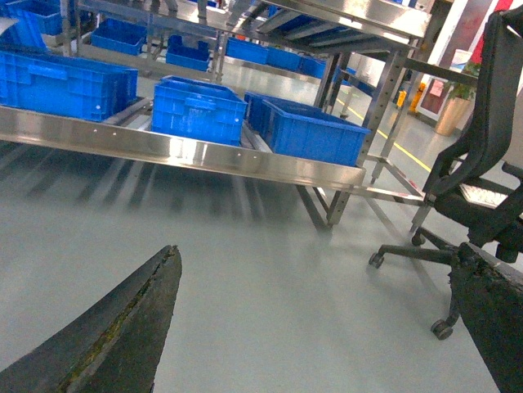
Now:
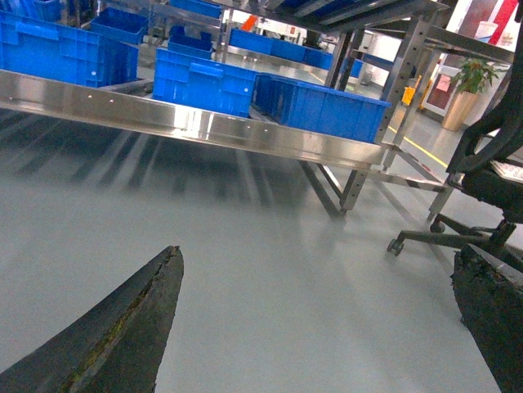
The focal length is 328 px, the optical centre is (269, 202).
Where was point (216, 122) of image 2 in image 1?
[210, 151]
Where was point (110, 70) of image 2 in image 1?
[112, 99]
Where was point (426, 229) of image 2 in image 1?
[407, 241]
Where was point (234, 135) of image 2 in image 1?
[227, 162]
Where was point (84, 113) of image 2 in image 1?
[90, 143]
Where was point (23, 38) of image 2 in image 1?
[35, 79]
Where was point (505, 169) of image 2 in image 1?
[471, 192]
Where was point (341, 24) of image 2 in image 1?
[328, 48]
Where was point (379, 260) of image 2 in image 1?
[361, 273]
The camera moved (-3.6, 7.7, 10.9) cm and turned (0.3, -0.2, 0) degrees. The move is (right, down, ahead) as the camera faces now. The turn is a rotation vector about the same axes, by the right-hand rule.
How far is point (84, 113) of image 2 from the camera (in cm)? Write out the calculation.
Match in image 1: (90, 143)
Lens distortion: small
Without the rotation = (90, 143) rotated by (-0.3, 0.2, 0) degrees = (92, 145)
Parallax in y = 145 - 113 = 32 px
Pixels from centre = 145 - 202 = -57 px
Depth = (focal length * move down - pixels from centre * move ahead) / parallax = (328 * 7.7 - (-57) * 10.9) / 32 = (2525.6 - (-621.3)) / 32 = 3146.9 / 32 = 98.3 cm
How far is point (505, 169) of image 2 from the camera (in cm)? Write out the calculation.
Match in image 1: (471, 192)
Lens distortion: small
Without the rotation = (471, 192) rotated by (-0.3, 0.2, 0) degrees = (473, 194)
Parallax in x = 473 - 505 = -32 px
Pixels from centre = 473 - 269 = 204 px
Depth = (focal length * move right - pixels from centre * move ahead) / parallax = (328 * (-3.6) - 204 * 10.9) / (-32) = (-1180.8 - 2223.6) / (-32) = -3404.4 / (-32) = 106.4 cm
